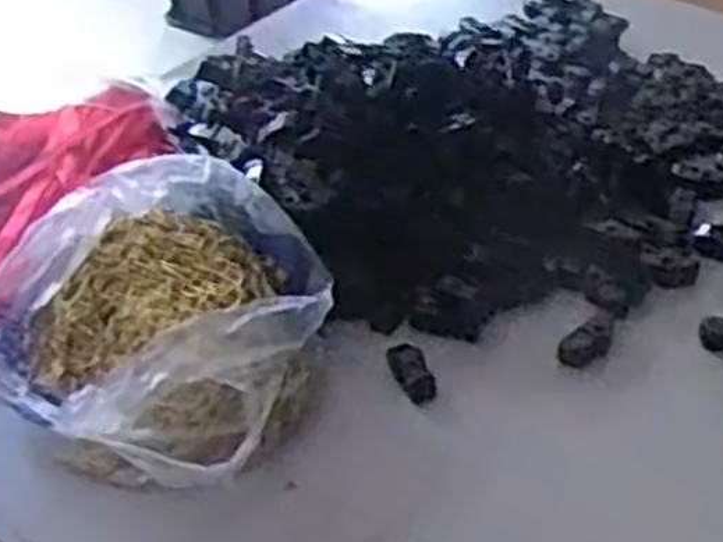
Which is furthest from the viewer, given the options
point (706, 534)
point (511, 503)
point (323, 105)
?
point (323, 105)

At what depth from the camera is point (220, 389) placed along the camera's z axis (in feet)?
2.104

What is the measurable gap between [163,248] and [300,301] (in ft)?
0.363

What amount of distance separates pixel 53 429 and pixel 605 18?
0.613m

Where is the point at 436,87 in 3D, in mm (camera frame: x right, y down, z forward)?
(54, -133, 805)

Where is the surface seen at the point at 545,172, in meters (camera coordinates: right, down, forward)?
(0.131, -0.070, 0.794)

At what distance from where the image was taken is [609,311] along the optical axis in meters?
0.737

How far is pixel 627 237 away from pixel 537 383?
0.444ft

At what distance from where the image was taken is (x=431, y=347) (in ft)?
2.327

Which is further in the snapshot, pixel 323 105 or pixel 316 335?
pixel 323 105

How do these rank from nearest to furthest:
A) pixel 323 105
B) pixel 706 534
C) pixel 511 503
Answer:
pixel 706 534 < pixel 511 503 < pixel 323 105

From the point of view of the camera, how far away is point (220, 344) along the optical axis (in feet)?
2.139

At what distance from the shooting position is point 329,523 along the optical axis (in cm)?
64.6

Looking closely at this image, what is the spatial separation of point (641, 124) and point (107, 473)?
0.476 m

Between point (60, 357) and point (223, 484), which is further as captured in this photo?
point (60, 357)

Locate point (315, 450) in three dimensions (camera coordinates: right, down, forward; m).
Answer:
(-0.027, 0.106, 0.663)

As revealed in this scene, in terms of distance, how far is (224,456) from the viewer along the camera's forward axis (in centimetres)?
63.9

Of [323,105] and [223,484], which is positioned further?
[323,105]

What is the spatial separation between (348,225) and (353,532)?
0.195m

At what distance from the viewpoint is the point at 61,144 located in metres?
0.866

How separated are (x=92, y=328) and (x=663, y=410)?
36.6 centimetres

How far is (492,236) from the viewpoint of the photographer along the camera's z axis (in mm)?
747

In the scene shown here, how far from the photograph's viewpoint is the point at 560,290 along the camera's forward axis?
0.741 metres
